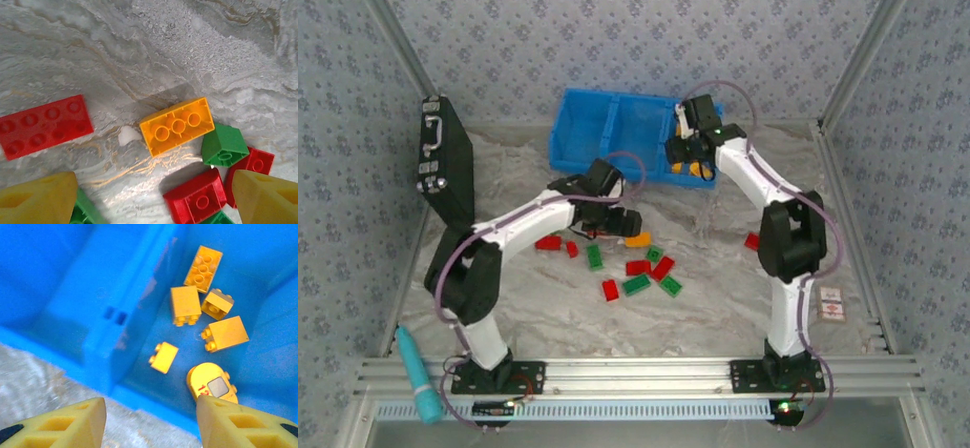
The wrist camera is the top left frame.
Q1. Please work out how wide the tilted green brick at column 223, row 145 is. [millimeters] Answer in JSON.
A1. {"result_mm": 42}

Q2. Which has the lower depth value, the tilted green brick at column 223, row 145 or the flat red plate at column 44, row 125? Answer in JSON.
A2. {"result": "flat red plate"}

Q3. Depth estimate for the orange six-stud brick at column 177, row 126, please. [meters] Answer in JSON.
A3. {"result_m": 0.163}

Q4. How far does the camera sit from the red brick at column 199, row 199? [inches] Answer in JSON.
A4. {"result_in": 6.8}

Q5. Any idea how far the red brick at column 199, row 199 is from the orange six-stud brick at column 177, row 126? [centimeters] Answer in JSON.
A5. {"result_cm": 7.4}

